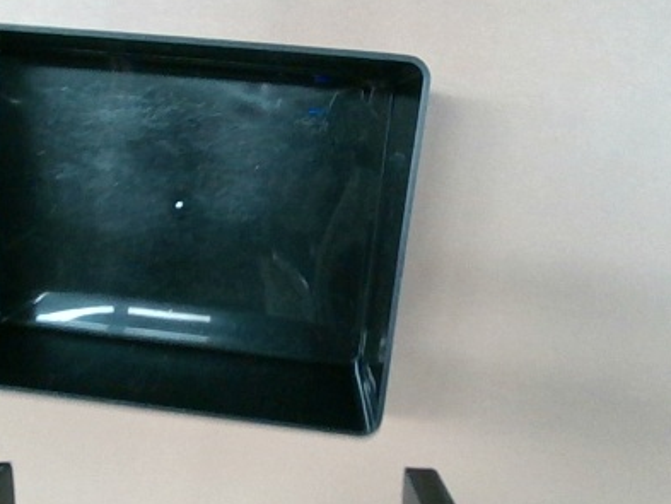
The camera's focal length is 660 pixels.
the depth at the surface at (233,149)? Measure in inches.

19 inches.

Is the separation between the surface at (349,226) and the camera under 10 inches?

No.

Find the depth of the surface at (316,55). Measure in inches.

15 inches.

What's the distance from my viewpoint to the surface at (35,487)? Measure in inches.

22 inches.

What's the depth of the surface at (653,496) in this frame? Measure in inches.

22 inches.

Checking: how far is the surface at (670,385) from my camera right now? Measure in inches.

21 inches.

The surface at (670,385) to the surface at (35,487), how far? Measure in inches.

21 inches.

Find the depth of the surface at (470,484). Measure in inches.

22 inches.

